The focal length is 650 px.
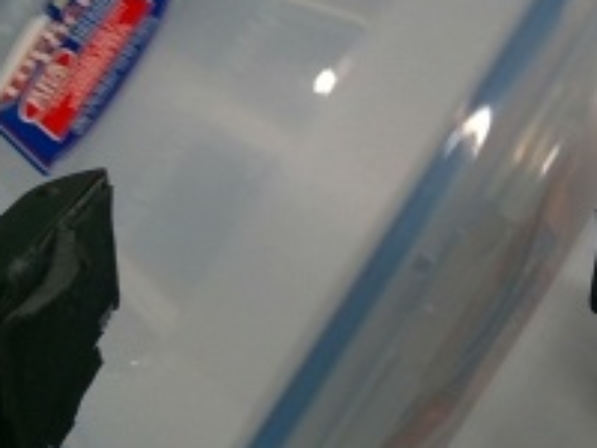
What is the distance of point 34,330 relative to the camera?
6.8 cm

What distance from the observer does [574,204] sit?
0.146m

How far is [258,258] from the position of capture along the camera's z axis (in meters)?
0.168

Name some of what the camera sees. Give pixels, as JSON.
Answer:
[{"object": "container", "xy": [267, 114]}]

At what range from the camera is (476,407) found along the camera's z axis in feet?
0.475

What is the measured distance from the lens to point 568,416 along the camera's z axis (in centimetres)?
13.4

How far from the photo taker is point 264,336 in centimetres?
16.7

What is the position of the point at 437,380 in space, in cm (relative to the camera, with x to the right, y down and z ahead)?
(3.2, 3.5, 15.1)

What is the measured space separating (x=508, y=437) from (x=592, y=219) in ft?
0.165

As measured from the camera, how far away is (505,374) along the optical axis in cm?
14.3

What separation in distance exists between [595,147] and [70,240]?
11.9 centimetres

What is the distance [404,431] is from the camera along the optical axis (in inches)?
5.96

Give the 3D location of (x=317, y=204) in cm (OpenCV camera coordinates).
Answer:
(0.5, -0.5, 16.0)
